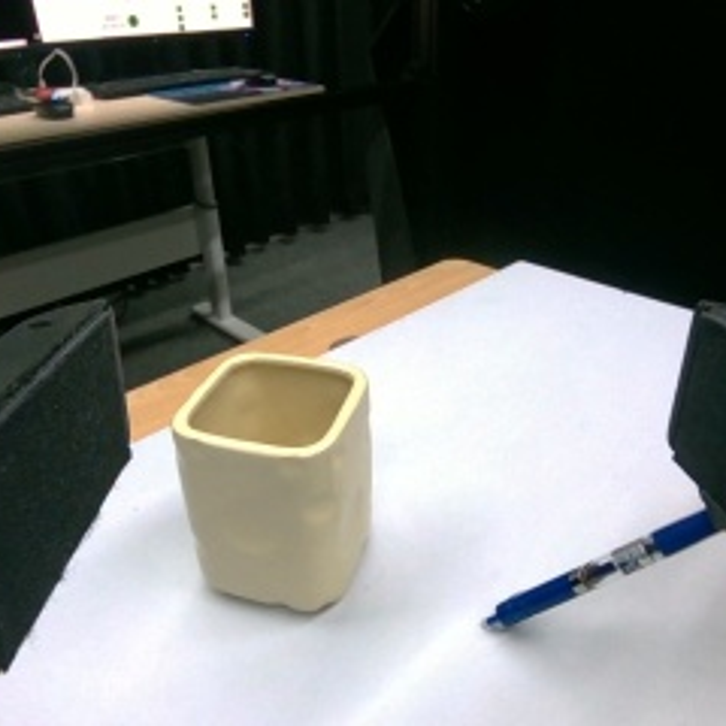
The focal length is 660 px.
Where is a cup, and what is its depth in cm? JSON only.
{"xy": [270, 428], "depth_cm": 37.4}
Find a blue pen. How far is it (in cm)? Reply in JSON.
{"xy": [694, 527], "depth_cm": 27.1}
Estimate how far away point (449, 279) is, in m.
0.757
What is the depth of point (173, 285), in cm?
239.8
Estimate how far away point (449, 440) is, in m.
0.465
